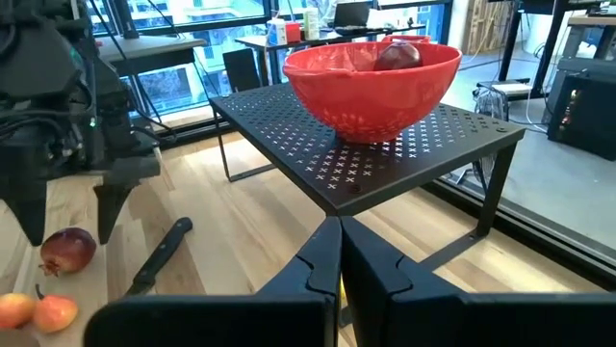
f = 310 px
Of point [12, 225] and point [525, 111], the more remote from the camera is point [525, 111].
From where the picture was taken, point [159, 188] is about 50.5 cm away.
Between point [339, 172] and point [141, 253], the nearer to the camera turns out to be point [339, 172].
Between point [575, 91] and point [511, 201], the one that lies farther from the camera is point [575, 91].
